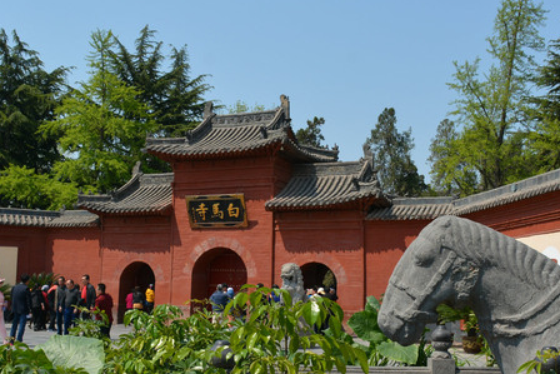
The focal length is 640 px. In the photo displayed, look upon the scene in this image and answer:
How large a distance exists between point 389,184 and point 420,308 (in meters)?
40.6

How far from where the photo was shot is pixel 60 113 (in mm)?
26350

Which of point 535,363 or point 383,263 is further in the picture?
point 383,263

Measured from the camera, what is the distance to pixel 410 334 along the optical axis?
3.07 meters

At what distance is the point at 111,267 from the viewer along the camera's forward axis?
19866mm

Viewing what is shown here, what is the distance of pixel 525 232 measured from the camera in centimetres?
1303

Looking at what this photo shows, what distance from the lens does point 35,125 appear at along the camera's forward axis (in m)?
29.2

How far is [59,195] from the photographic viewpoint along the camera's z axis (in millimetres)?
24098

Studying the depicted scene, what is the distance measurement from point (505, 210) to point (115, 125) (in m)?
15.6

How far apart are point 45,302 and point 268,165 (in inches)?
281

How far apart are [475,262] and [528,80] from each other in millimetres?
22416

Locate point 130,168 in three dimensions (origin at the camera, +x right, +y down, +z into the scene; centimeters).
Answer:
(-579, -71, 2497)

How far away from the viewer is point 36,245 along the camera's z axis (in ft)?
68.4

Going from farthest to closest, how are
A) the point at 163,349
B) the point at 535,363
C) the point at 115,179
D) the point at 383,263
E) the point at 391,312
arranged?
the point at 115,179 > the point at 383,263 > the point at 391,312 > the point at 163,349 > the point at 535,363

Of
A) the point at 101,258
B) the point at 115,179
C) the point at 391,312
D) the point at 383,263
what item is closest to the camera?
the point at 391,312

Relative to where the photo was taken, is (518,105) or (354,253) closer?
(354,253)

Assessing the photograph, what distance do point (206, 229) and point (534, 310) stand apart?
16208 millimetres

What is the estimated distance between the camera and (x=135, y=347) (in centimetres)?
295

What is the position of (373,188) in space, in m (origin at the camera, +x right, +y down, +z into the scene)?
(2.45, 0.04, 16.87)

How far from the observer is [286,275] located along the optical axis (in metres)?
13.7

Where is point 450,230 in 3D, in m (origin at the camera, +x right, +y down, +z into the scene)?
(0.80, 0.21, 3.00)

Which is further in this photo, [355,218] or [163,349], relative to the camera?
[355,218]

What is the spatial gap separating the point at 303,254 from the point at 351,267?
1.41 m
